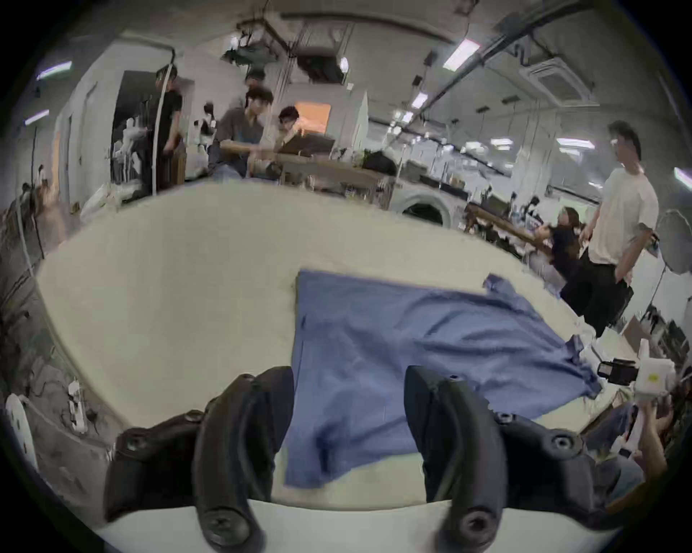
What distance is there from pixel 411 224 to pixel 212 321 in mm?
926

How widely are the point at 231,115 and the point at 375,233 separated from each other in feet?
5.295

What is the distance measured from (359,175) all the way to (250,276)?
1233 mm

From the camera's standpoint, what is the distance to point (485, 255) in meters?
0.850

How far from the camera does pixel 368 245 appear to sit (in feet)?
1.738

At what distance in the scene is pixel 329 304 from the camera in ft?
0.953

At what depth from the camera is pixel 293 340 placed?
0.752ft

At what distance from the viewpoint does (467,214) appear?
1399mm

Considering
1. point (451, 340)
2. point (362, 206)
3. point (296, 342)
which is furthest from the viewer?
point (362, 206)

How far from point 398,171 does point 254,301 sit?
1386 millimetres

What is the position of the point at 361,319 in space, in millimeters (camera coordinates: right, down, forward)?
(21, 59, 279)

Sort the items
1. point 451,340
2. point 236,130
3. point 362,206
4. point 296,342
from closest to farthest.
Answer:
1. point 296,342
2. point 451,340
3. point 362,206
4. point 236,130

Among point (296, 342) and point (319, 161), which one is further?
point (319, 161)

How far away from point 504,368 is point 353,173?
1.361 meters

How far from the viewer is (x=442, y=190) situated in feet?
4.289

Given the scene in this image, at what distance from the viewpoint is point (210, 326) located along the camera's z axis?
208mm

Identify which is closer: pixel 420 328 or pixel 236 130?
pixel 420 328

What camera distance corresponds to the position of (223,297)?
25.2 cm

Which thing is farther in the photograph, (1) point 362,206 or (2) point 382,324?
(1) point 362,206

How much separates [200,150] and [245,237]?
3706 millimetres

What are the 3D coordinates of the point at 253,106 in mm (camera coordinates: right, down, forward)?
(-745, -1378, 1167)

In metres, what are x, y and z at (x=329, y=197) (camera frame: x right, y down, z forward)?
(-0.087, -0.418, 1.023)

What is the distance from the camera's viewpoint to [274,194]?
0.815m
